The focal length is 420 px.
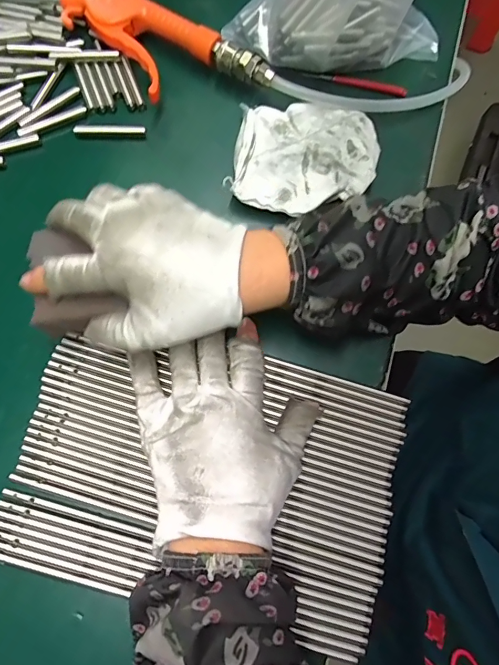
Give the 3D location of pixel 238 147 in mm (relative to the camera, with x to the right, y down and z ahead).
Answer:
(-10, -151, 343)

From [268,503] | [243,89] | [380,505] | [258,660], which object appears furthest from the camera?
[243,89]

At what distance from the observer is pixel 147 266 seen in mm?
233

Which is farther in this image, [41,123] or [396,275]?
[41,123]

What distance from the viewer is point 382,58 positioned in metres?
0.37

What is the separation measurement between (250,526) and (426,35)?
432mm

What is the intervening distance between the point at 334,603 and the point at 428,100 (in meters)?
0.40

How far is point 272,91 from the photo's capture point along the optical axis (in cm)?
35.1

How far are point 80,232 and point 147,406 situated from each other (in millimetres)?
117

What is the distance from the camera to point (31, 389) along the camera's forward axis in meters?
0.29

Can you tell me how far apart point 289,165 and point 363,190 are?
0.06 metres

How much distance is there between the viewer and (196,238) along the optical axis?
0.24m

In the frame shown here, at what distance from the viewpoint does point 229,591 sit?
199 mm

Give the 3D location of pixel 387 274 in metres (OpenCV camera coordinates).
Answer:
(0.084, -0.035, 0.258)

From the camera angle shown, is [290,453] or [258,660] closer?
[258,660]

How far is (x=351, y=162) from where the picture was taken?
329 mm

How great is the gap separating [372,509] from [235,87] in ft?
1.15

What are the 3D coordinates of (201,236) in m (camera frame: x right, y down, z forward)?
(-0.028, -0.056, 0.245)

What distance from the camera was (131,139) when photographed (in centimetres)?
34.7

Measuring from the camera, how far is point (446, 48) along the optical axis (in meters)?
0.39

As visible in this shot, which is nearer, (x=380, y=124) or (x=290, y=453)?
(x=290, y=453)

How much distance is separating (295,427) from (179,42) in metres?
0.33

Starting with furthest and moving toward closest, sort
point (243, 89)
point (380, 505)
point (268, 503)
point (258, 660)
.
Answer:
point (243, 89)
point (380, 505)
point (268, 503)
point (258, 660)
